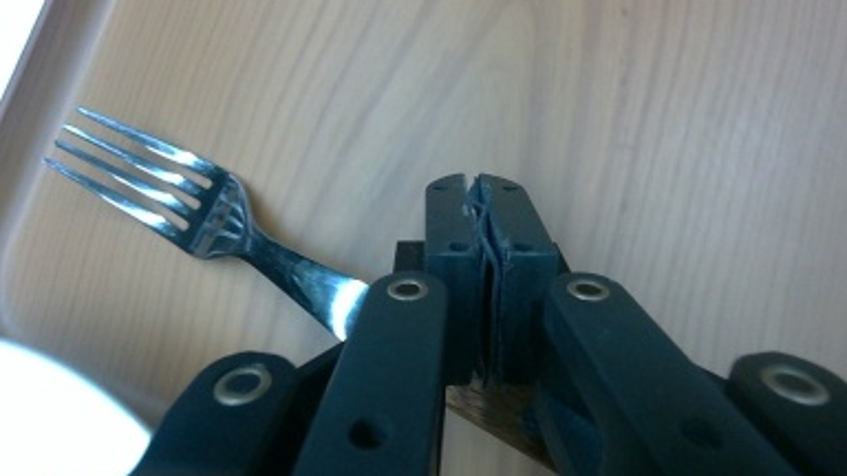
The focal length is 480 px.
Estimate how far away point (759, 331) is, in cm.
9.5
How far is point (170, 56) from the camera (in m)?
0.145
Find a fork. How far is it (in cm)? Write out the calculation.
Location: (219, 232)
Edges: (191, 255), (238, 180)
Size in pixels = √((238 − 191)² + (255 − 180)²) = 89 px
Physical size ≈ 2.4 cm
Depth = focal length × physical size / size in pixels = 480 × 2.4 / 89 = 12.9 cm
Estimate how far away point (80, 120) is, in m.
0.148
